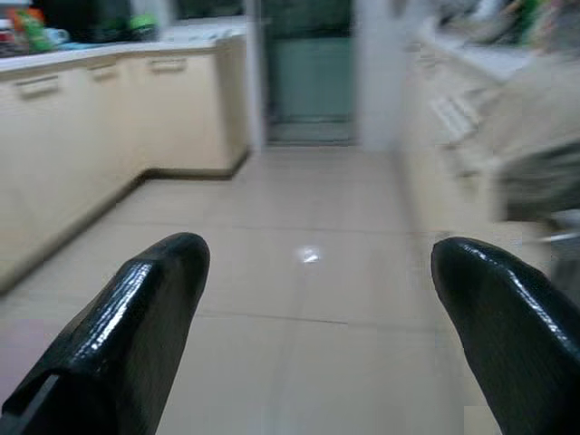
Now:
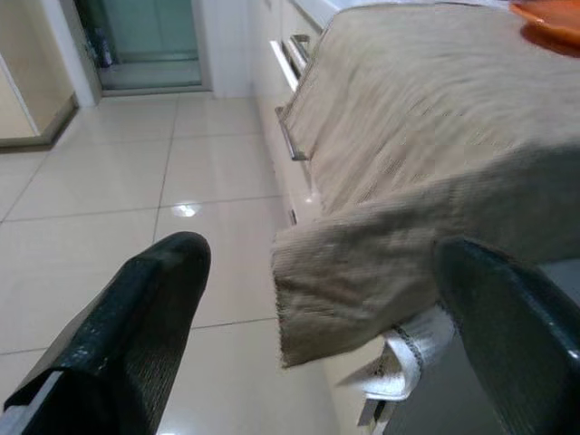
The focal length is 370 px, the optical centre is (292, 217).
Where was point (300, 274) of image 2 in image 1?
[506, 165]
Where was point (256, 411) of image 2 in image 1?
[390, 394]
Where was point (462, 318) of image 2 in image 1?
on the gripper
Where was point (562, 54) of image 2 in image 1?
out of view
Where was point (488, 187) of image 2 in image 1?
out of view
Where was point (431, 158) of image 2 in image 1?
out of view
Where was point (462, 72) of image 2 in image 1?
out of view
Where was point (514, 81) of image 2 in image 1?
out of view
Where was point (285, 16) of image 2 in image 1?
[451, 79]
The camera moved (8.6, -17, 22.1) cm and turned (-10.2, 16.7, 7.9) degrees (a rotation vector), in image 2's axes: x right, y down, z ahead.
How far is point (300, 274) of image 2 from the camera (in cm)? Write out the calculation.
Same point in image 1: (506, 165)
Lens distortion: small
With the camera's turn undone = (506, 165) rotated by (10.2, -16.7, -7.9) degrees = (373, 85)
Disparity in y = 85 - 274 = -189 px
Pixels from centre = 85 - 217 = -132 px
Depth = (focal length * move down - pixels from centre * move ahead) / disparity = (370 * (-17) - (-132) * 22.1) / (-189) = (-6290 - (-2917.2)) / (-189) = -3372.8 / (-189) = 17.8 cm
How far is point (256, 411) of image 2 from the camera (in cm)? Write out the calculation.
Same point in image 1: (390, 394)
Lens distortion: small
With the camera's turn undone = (390, 394) rotated by (10.2, -16.7, -7.9) degrees = (294, 307)
Disparity in y = 307 - 411 = -104 px
Pixels from centre = 307 - 217 = 90 px
Depth = (focal length * move down - pixels from centre * move ahead) / disparity = (370 * (-17) - 90 * 22.1) / (-104) = (-6290 - 1989) / (-104) = -8279 / (-104) = 79.6 cm
